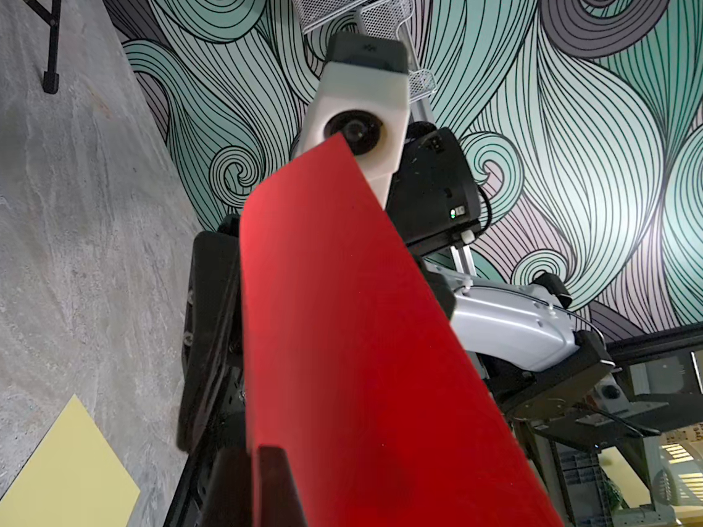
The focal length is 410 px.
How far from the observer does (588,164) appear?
79.9cm

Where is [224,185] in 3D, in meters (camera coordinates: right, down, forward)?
(-0.245, -0.140, 0.758)

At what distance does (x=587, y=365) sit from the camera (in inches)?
17.69

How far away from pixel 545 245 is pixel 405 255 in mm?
799

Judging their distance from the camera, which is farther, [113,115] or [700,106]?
[700,106]

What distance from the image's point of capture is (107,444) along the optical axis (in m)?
0.357

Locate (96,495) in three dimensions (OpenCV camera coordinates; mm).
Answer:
(-220, 189, 330)

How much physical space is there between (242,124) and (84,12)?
300 millimetres

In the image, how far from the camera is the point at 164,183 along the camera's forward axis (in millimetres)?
609

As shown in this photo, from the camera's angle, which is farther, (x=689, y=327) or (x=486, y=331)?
(x=689, y=327)

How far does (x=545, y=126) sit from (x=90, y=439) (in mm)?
780

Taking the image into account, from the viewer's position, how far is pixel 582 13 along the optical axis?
27.82 inches

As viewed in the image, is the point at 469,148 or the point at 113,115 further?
the point at 469,148

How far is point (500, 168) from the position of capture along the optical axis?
791 mm

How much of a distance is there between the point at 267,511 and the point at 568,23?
0.816 meters

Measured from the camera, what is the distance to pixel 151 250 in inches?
20.54

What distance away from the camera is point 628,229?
848mm

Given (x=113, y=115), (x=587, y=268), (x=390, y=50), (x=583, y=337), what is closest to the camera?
(x=390, y=50)

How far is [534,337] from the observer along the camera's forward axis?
43.3 cm

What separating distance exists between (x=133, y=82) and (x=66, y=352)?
44.6 cm

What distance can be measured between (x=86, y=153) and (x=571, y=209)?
78.7cm

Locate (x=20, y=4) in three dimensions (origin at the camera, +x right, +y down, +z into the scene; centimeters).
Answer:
(-36.8, -27.4, 37.6)

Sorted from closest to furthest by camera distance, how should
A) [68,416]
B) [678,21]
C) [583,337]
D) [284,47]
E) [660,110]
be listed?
1. [68,416]
2. [583,337]
3. [284,47]
4. [678,21]
5. [660,110]
